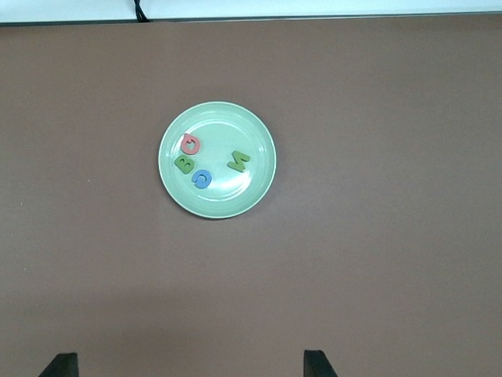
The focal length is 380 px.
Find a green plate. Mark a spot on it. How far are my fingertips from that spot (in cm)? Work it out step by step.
Where the fingertips would meet: at (191, 357), depth ≈ 16.4 cm
Green plate: at (217, 150), depth ≈ 66.2 cm
Forward = object depth − fingertip depth = 66.2 − 16.4 = 49.8 cm
Right of the fingertips ≈ 1.3 cm
Down from the fingertips ≈ -17.8 cm
Total distance = √(forward² + right² + down²) = √(49.8² + 1.3² + (-17.8)²) = 52.9 cm
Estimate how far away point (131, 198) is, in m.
0.662
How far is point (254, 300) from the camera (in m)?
0.655
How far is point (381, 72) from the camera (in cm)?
67.7
